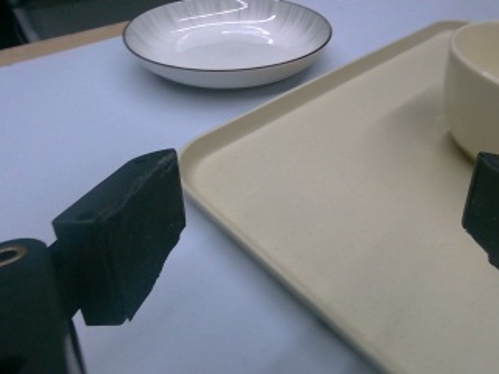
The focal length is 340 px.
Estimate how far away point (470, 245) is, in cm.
17.3
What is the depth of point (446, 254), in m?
0.17
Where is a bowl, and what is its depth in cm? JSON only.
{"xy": [212, 42], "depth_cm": 34.1}
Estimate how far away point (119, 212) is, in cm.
6.6
